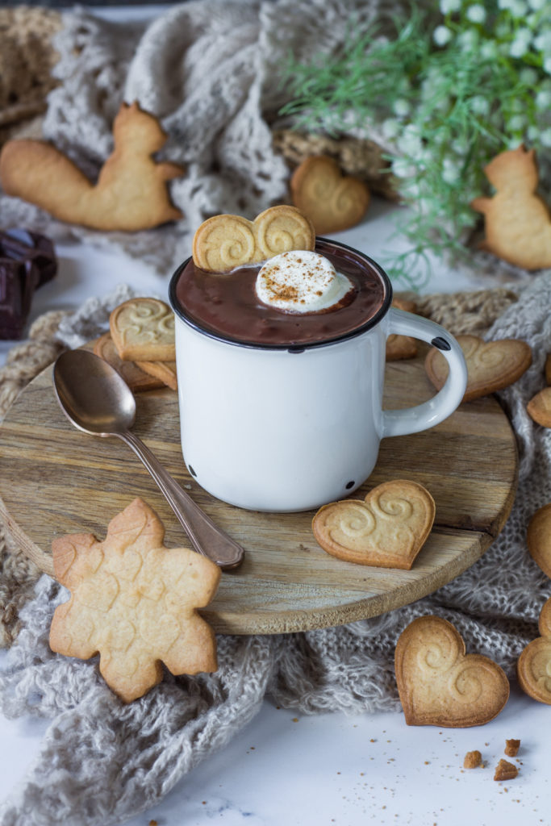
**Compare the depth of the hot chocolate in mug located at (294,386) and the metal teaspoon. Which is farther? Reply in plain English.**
The metal teaspoon sits farther back.

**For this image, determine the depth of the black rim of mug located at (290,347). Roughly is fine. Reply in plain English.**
Estimated at 19 inches.

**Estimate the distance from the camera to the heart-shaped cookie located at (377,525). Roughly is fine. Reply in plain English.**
20 inches or so.

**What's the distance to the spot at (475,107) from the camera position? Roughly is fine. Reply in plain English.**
The camera is 29 inches from the spot at (475,107).

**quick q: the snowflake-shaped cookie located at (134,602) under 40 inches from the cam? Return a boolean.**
True

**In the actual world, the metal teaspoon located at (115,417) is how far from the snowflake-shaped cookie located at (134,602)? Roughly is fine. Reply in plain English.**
That's roughly 4 inches.

